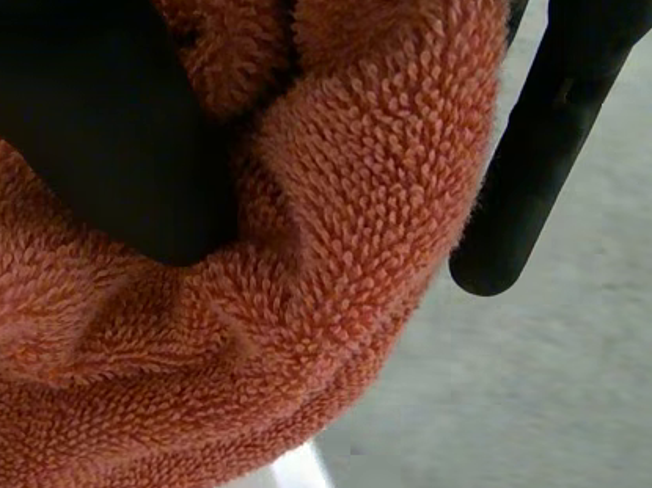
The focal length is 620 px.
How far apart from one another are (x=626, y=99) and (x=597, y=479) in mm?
378

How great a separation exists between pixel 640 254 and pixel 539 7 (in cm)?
24.8

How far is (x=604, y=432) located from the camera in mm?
626

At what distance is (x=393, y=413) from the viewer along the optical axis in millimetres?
564

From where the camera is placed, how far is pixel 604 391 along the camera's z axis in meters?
0.615

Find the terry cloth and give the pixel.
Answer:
(332,218)

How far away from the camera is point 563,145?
5.22 inches

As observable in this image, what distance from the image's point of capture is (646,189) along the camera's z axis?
0.579 m

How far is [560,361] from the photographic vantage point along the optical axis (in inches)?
23.44

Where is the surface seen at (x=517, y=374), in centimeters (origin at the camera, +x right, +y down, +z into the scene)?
(18.0, 12.3, 58.7)

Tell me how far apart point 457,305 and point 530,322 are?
3.01 inches

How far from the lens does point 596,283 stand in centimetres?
58.6

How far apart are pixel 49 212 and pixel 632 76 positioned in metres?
0.569

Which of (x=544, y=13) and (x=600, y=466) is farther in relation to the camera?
(x=600, y=466)

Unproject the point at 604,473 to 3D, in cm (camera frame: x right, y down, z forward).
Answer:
(28.6, 23.7, 63.8)

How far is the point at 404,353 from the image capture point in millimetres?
553
